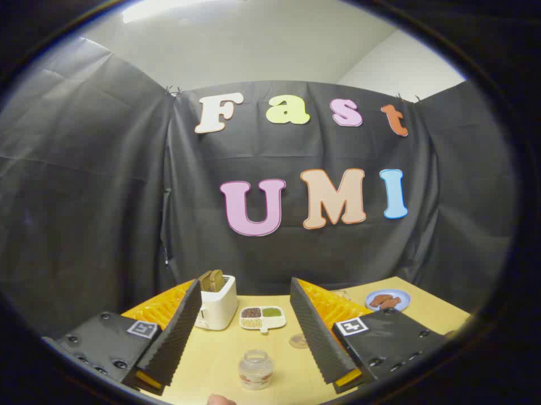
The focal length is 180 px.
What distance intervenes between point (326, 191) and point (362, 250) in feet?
1.411

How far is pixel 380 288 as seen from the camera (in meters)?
0.698

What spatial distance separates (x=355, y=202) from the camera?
3.083ft

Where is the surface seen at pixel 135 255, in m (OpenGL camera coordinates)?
(-0.594, -0.267, -0.630)

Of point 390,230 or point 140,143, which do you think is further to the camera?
point 390,230

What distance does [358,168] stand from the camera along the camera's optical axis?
37.90 inches

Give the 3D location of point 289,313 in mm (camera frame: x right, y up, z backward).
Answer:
(83, -468, -565)

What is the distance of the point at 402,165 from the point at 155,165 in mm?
1506

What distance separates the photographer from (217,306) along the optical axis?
0.439m

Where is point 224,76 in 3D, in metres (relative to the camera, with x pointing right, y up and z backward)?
(-0.310, 1.094, -1.043)

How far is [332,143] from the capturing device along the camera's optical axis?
967mm

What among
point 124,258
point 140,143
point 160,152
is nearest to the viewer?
point 124,258

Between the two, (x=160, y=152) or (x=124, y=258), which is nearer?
(x=124, y=258)

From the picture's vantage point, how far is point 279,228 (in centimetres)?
90.0

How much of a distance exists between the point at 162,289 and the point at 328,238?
36.31 inches

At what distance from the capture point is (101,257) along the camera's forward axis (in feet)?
1.474

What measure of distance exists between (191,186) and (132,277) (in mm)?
598

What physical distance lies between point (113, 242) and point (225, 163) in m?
0.691

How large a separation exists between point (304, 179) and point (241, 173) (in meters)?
0.319

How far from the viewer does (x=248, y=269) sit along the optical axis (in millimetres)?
872

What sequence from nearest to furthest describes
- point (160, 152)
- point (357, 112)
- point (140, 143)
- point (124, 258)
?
1. point (124, 258)
2. point (140, 143)
3. point (160, 152)
4. point (357, 112)

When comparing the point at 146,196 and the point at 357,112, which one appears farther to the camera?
the point at 357,112

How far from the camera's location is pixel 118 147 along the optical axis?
0.572 metres
